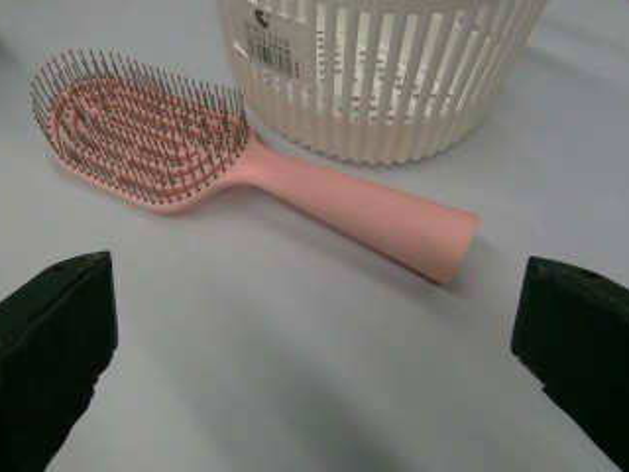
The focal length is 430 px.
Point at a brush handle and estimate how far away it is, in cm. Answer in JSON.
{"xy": [419, 231], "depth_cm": 16.6}
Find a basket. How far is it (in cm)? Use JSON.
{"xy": [370, 75], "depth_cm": 16.6}
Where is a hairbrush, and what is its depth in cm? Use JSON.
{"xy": [144, 128], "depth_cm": 22.6}
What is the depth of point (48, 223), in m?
0.21
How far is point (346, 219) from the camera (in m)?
0.18
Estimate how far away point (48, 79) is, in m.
0.28
